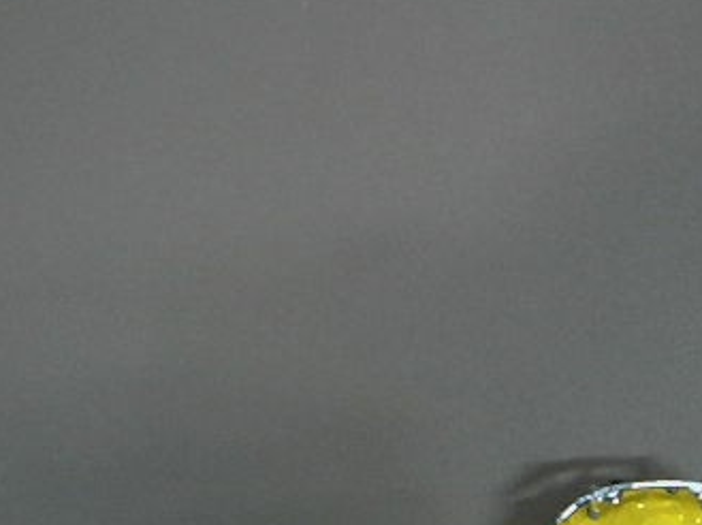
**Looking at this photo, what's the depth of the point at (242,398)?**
Maybe 23 centimetres.

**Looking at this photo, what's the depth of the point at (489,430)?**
Maybe 22 centimetres.

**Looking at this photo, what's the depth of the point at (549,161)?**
Maybe 23 centimetres.

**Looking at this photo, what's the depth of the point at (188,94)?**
Maybe 23 centimetres.

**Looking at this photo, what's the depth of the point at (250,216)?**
Maybe 23 centimetres.

